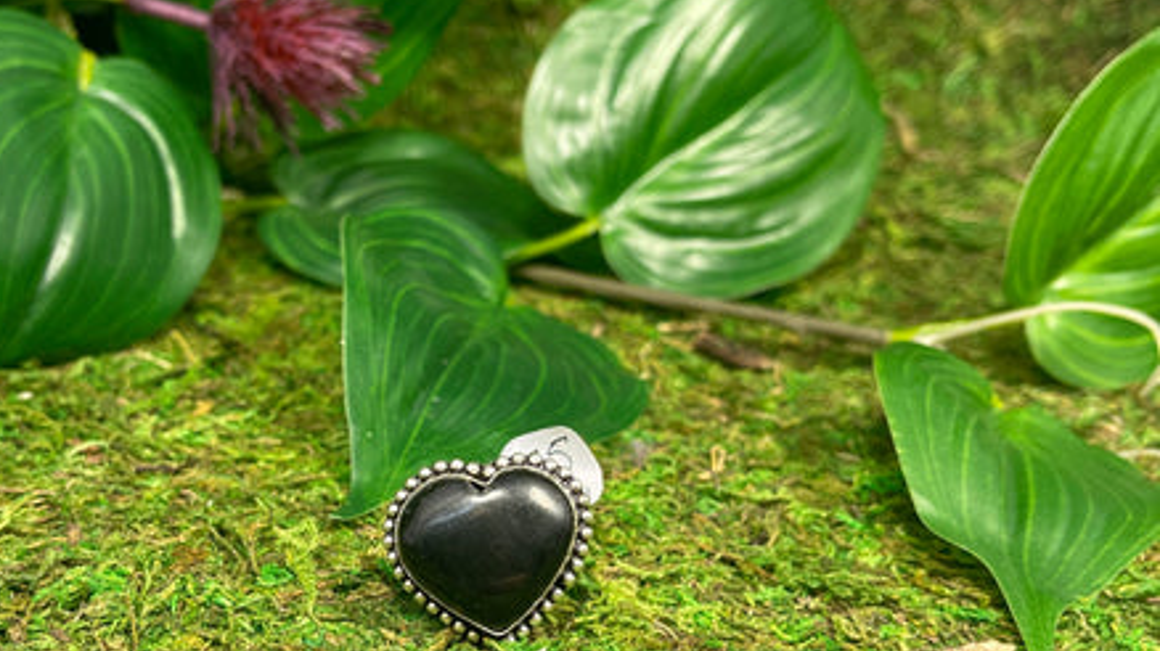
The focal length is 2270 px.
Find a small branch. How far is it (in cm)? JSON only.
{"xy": [705, 305], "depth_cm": 38.4}
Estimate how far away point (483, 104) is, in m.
0.446
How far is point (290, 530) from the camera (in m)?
0.323
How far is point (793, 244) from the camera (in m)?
0.388
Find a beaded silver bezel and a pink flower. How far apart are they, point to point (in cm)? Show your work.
Beaded silver bezel: at (485, 480), depth ≈ 30.4 cm
Pink flower: at (279, 48), depth ≈ 36.2 cm
Offset in the image plane ≈ 7.4 cm
Depth offset = 36.2 − 30.4 = 5.8 cm
Distance = √(offset in the image plane² + depth offset²) = √(7.4² + 5.8²) = 9.4 cm
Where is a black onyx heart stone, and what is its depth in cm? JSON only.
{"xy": [488, 541], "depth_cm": 29.7}
